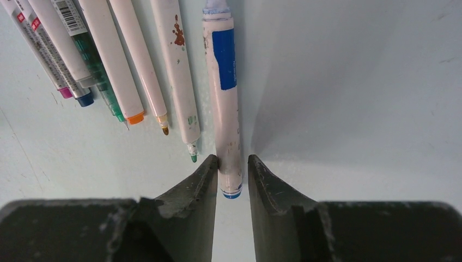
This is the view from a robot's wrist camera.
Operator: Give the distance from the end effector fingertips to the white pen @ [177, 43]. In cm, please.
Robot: 7.5 centimeters
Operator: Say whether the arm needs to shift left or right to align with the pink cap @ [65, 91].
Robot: left
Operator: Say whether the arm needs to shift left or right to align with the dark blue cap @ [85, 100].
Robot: left
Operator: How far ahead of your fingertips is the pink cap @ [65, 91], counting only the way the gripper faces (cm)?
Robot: 3.9 centimeters
